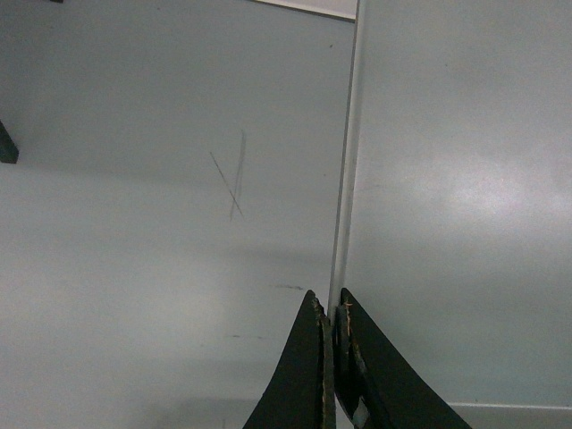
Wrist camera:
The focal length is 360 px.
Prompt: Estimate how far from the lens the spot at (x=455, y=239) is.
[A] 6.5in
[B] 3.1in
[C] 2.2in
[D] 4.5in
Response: D

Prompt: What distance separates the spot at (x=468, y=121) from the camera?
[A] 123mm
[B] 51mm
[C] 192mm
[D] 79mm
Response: A

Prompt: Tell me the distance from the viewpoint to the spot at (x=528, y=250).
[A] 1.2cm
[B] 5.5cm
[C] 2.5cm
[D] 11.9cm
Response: D

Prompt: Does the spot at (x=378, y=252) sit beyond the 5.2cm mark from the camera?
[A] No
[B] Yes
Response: B

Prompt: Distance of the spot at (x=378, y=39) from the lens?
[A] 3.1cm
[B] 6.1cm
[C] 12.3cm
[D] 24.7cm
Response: C

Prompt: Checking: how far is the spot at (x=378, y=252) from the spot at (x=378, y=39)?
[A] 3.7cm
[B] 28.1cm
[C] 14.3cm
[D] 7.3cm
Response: D

